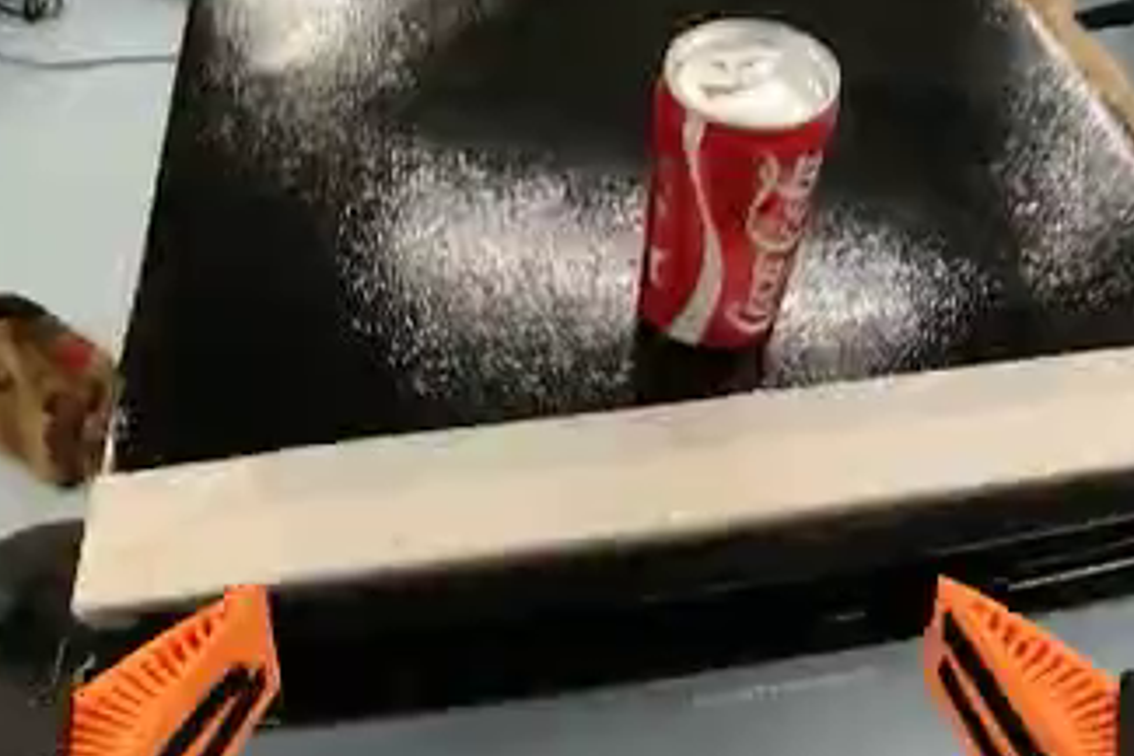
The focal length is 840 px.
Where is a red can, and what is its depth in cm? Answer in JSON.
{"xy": [750, 89], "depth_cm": 25.2}
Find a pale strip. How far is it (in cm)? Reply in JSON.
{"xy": [750, 460], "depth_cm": 29.9}
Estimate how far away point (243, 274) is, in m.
0.34
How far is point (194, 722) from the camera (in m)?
0.15
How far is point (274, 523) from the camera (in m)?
0.28
